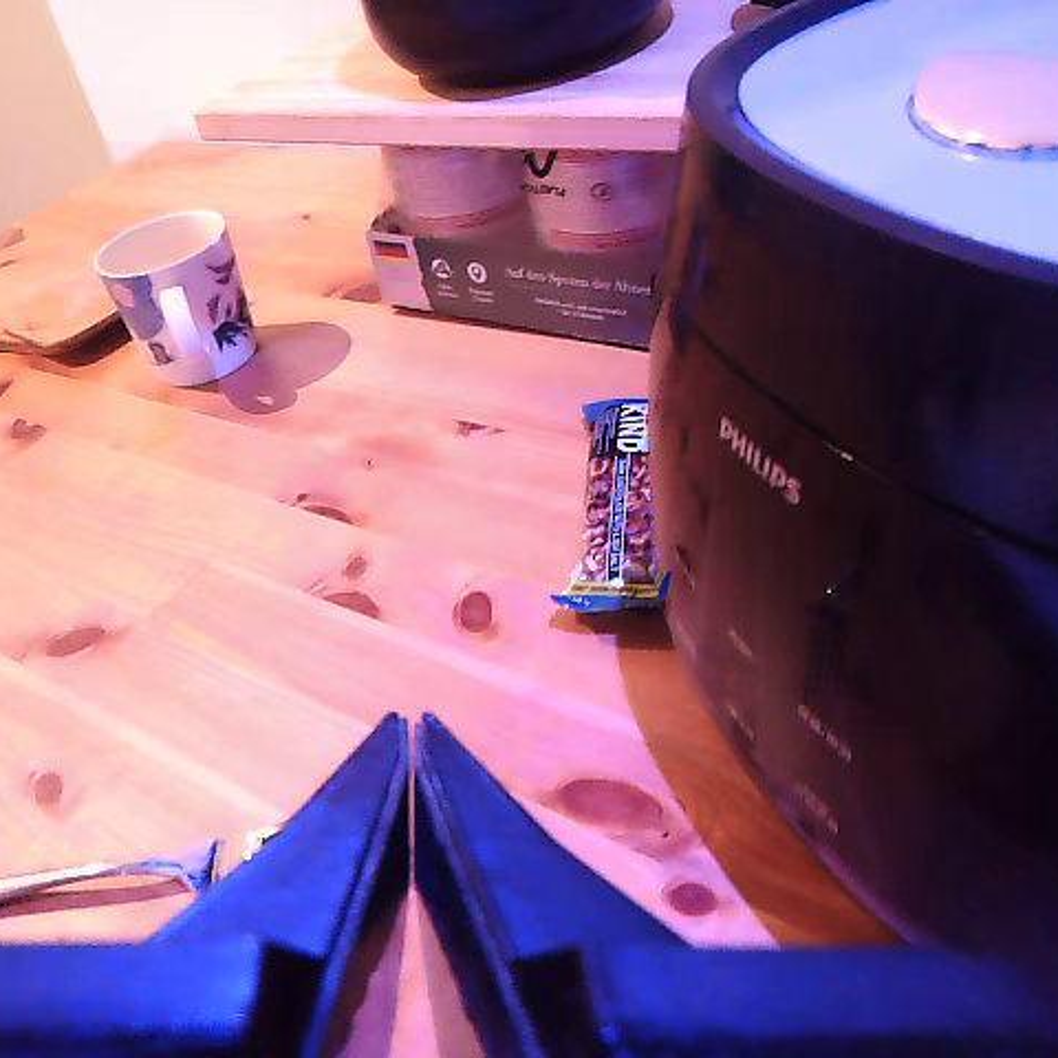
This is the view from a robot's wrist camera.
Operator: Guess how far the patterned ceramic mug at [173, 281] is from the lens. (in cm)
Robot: Roughly 58.6 cm from the viewpoint.
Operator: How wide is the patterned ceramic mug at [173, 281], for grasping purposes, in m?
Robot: Something like 0.075 m.
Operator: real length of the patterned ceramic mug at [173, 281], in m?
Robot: 0.111 m.
